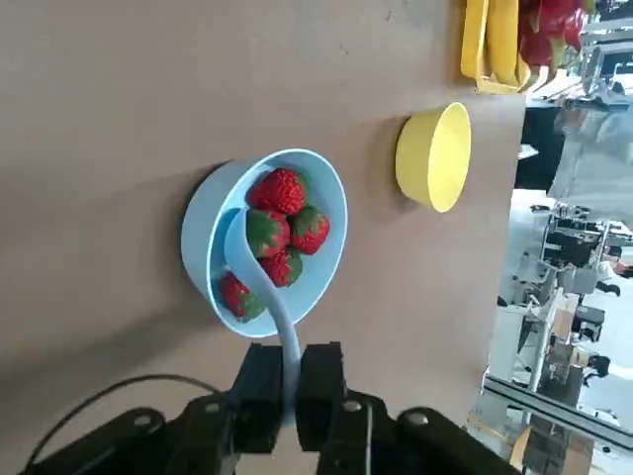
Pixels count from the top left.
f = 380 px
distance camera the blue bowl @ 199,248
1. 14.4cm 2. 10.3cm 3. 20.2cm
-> 3
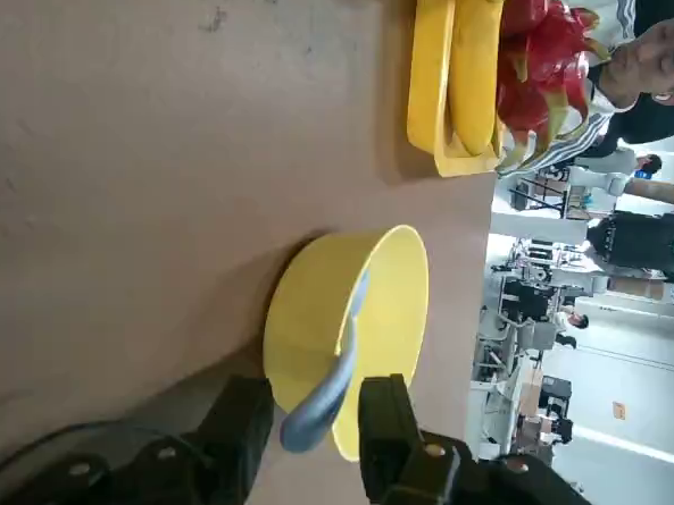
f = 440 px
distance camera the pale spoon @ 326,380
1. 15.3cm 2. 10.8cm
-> 1
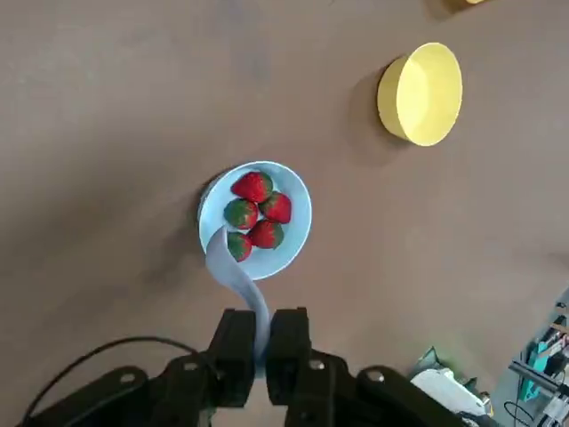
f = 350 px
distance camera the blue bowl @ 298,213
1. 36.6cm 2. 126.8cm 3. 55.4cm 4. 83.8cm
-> 1
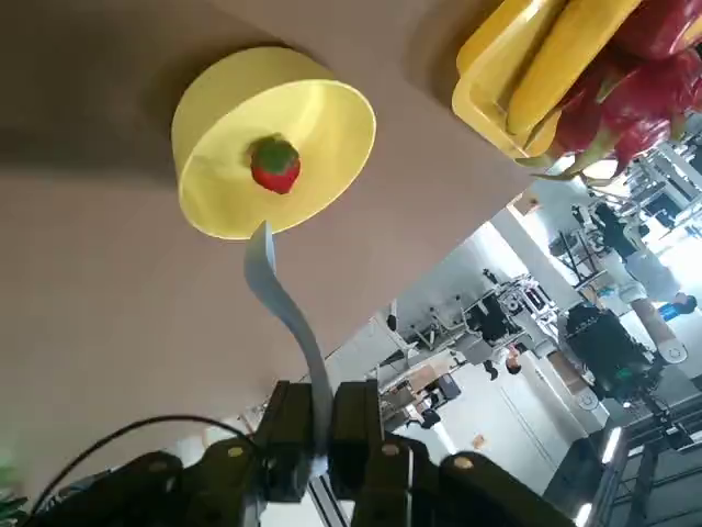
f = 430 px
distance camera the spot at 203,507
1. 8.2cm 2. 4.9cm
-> 1
